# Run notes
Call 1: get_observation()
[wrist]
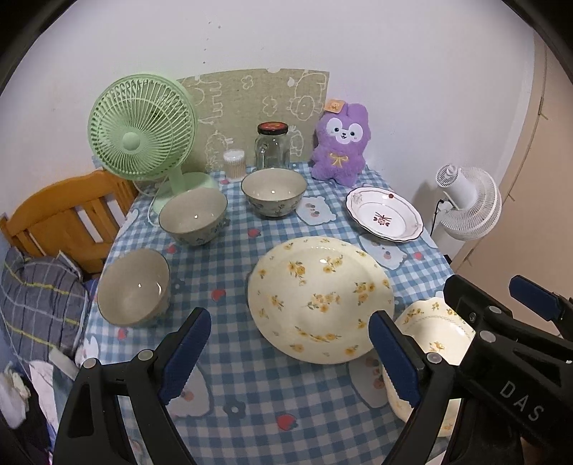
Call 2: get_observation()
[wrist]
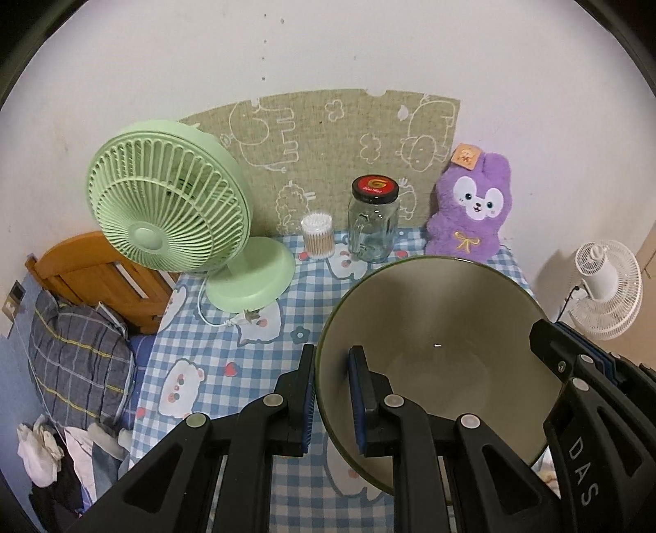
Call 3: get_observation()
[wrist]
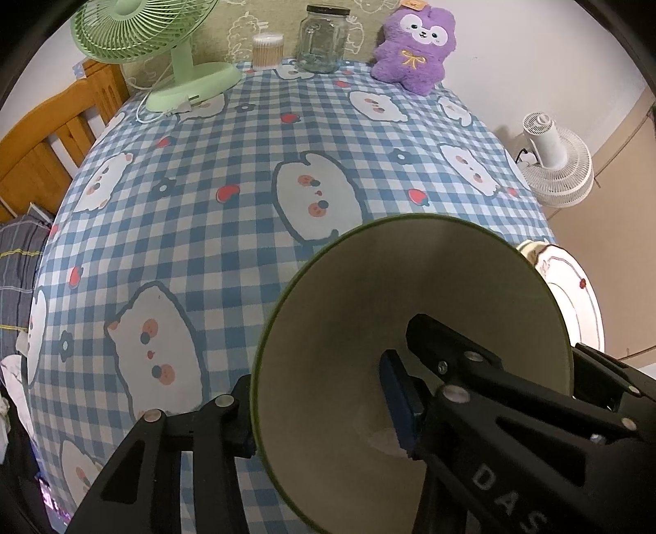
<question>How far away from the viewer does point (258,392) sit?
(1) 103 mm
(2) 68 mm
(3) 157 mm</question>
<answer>2</answer>
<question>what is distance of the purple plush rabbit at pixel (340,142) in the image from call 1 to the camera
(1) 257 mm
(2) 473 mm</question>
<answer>2</answer>
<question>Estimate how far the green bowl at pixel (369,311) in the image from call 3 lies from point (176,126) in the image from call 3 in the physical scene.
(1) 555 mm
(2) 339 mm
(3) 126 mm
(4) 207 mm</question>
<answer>2</answer>
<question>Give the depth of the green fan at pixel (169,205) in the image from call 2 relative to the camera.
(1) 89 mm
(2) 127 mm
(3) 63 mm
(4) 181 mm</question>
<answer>4</answer>
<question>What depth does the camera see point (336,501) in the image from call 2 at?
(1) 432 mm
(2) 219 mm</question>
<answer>2</answer>
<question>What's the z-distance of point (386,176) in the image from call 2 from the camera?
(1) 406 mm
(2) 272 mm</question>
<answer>1</answer>
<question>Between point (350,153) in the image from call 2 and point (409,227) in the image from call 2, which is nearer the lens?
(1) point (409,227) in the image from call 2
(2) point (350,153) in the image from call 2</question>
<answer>2</answer>
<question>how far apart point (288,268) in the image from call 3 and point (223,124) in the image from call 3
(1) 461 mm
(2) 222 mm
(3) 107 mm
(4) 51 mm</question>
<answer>2</answer>
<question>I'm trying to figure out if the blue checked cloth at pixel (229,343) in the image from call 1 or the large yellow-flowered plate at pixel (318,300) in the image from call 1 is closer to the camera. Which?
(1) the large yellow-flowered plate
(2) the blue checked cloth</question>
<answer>2</answer>
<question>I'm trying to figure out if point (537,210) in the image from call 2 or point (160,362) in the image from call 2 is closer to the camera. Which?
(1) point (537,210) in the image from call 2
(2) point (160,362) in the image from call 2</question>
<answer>2</answer>
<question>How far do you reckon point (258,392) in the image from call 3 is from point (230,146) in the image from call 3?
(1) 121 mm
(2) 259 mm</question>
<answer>2</answer>
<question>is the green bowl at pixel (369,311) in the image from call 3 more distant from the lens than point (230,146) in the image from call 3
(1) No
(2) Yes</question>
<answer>1</answer>
